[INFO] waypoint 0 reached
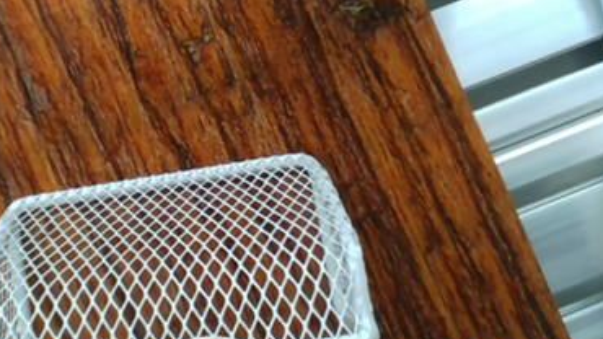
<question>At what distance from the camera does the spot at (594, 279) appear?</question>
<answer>28.9 cm.</answer>
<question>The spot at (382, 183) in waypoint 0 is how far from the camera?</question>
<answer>Roughly 28.1 cm.</answer>
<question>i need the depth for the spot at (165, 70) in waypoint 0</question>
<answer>27.5 cm from the camera.</answer>
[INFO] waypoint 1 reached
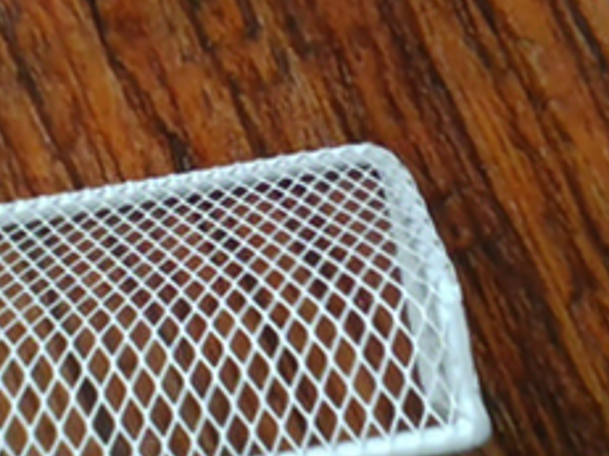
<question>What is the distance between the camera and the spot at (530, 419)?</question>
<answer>Depth: 27.6 cm.</answer>
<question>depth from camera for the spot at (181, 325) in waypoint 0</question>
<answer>Roughly 26.6 cm from the viewpoint.</answer>
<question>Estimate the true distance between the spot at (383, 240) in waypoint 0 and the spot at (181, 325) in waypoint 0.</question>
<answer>Just about 8.2 cm.</answer>
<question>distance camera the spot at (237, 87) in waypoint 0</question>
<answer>It's about 27.7 cm away.</answer>
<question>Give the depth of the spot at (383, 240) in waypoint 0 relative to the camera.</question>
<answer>Roughly 27.9 cm.</answer>
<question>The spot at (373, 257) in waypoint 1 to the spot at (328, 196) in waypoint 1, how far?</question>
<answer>It comes to 1.7 cm.</answer>
